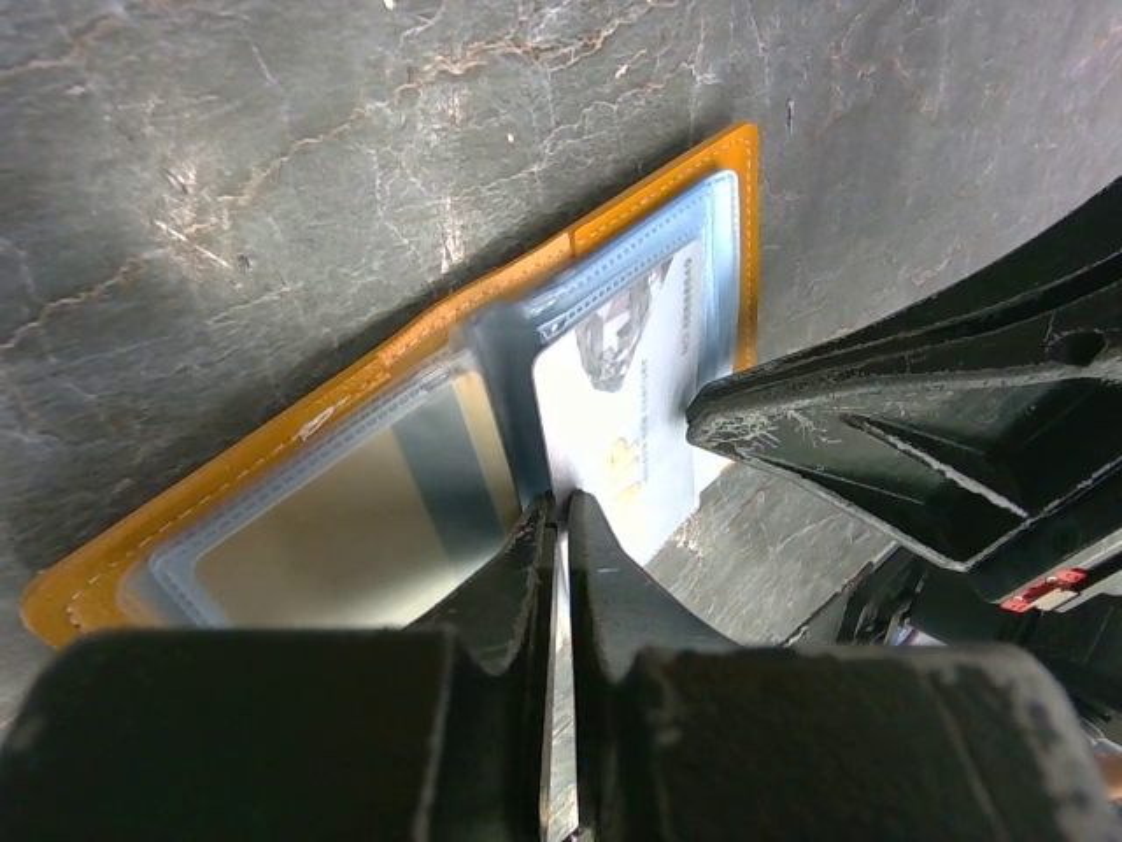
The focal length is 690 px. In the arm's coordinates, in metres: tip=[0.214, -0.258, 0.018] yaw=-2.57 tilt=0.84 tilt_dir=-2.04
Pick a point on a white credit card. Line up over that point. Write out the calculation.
White credit card: pixel (632, 413)
Spot straight below the gripper: (524, 491)
Offset right in the picture ≈ 0.022 m
Offset up in the picture ≈ 0.017 m
Picture right, in the arm's axes = (cos(yaw), sin(yaw)) = (cos(-2.57), sin(-2.57)) = (-0.841, -0.541)
Picture up, in the arm's axes = (-sin(yaw), cos(yaw)) = (0.541, -0.841)
Move = offset right * picture right + offset up * picture up = 0.022 * (-0.841, -0.541) + 0.017 * (0.541, -0.841) = (-0.009, -0.026) m
Target = tip + move = (0.214, -0.258) + (-0.009, -0.026) = (0.205, -0.284) m
Distance to move = sqrt((-0.009)^2 + (-0.026)^2) = 0.028 m
Lined up before moving (within 0.02 m)? 0.028 >= 0.02, so no
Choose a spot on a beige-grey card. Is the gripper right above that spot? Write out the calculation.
Beige-grey card: pixel (335, 527)
Spot straight below the gripper: (524, 491)
Offset right in the picture ≈ -0.047 m
Offset up in the picture ≈ 0.017 m (as if seen from straight overhead; perspective puts the point's pixel below the landing spot)
Picture right, in the arm's axes = (cos(yaw), sin(yaw)) = (cos(-2.57), sin(-2.57)) = (-0.841, -0.541)
Picture up, in the arm's axes = (-sin(yaw), cos(yaw)) = (0.541, -0.841)
Move = offset right * picture right + offset up * picture up = -0.047 * (-0.841, -0.541) + 0.017 * (0.541, -0.841) = (0.049, 0.011) m
Target = tip + move = (0.214, -0.258) + (0.049, 0.011) = (0.263, -0.247) m
Distance to move = sqrt(0.049^2 + 0.011^2) = 0.050 m
Lined up (within 0.02 m)? 0.050 >= 0.02, so no
